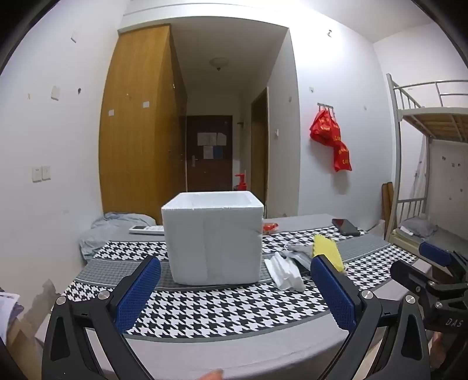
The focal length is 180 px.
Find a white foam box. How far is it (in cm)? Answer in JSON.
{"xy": [212, 230], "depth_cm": 30.4}
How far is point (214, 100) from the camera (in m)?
3.635
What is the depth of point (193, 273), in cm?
32.1
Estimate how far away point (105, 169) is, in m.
1.323
